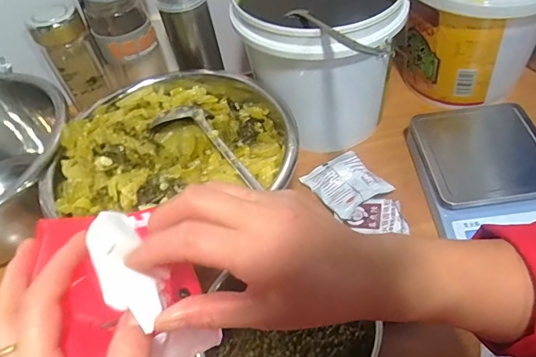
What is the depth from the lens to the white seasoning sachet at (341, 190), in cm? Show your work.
Edge pixels: (299, 178), (394, 188)
Actual span parallel to the image plane: about 12.1 cm
Span in pixels = sqrt((394 - 299)^2 + (188 - 178)^2) = 96 px
Focal length: about 430 px
Depth = focal length * actual span / span in pixels = 430 * 12.1 / 96 = 54.2 cm
